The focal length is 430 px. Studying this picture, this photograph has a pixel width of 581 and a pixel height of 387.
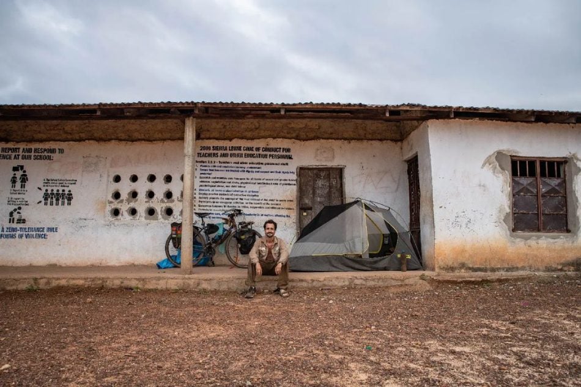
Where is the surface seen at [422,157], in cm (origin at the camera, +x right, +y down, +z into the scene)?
(224, -61, 724)

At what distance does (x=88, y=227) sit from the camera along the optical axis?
8.08 m

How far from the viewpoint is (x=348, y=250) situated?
6.80 metres

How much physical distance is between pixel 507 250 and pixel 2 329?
22.6 feet

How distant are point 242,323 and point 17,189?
6.29 meters

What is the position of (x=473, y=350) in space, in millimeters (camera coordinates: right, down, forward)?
(1479, 1269, 3441)

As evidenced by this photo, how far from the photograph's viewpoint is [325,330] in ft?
13.5

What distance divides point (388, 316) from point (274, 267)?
6.10ft

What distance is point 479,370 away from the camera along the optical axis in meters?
3.00

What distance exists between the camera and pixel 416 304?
5312 millimetres

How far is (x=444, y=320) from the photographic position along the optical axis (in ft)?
14.7

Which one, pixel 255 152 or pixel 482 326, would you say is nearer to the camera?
pixel 482 326

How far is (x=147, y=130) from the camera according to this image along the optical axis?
813cm

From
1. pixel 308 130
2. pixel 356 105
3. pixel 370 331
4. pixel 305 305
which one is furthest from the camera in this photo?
pixel 308 130

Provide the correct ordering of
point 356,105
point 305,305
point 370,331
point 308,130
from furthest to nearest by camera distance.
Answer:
point 308,130 → point 356,105 → point 305,305 → point 370,331

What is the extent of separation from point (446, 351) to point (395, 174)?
506cm

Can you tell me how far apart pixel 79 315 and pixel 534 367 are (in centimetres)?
447

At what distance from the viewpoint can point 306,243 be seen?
6980 mm

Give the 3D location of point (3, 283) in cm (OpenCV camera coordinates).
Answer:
(-424, 134, 630)

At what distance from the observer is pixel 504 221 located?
692 centimetres

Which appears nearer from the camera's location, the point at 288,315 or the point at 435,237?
the point at 288,315

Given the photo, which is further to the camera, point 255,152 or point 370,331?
point 255,152

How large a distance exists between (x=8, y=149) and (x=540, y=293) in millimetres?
9574
